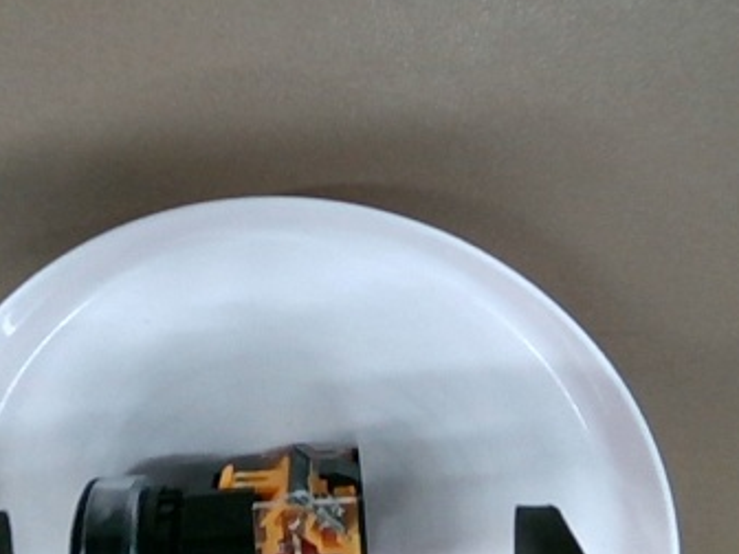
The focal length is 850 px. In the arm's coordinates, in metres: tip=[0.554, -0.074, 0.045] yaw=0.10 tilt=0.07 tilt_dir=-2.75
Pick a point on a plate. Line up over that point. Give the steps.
Plate: at (271, 322)
Spot straight below the gripper: (286, 428)
Offset right in the picture ≈ -0.003 m
Offset up in the picture ≈ 0.028 m
Picture right, in the arm's axes = (cos(yaw), sin(yaw)) = (cos(0.10), sin(0.10)) = (0.995, 0.100)
Picture up, in the arm's axes = (-sin(yaw), cos(yaw)) = (-0.100, 0.995)
Move = offset right · picture right + offset up · picture up = -0.003 · (0.995, 0.100) + 0.028 · (-0.100, 0.995) = (-0.006, 0.028) m
Goal = tip + move = (0.554, -0.074) + (-0.006, 0.028) = (0.548, -0.046) m
Length of the move = √((-0.006)² + 0.028²) = 0.029 m
Lined up already (within 0.02 m)? 0.029 ≥ 0.02, so no
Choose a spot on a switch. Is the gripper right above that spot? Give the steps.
Switch: at (229, 546)
Spot straight below the gripper: (286, 428)
Offset right in the picture ≈ -0.011 m
Offset up in the picture ≈ -0.017 m
Picture right, in the arm's axes = (cos(yaw), sin(yaw)) = (cos(0.10), sin(0.10)) = (0.995, 0.100)
Picture up, in the arm's axes = (-sin(yaw), cos(yaw)) = (-0.100, 0.995)
Move = offset right · picture right + offset up · picture up = -0.011 · (0.995, 0.100) + (-0.017) · (-0.100, 0.995) = (-0.009, -0.018) m
Goal = tip + move = (0.554, -0.074) + (-0.009, -0.018) = (0.545, -0.092) m
Length of the move = √((-0.009)² + (-0.018)²) = 0.02012 m
Lined up (within 0.02 m)? 0.02012 ≥ 0.02, so no
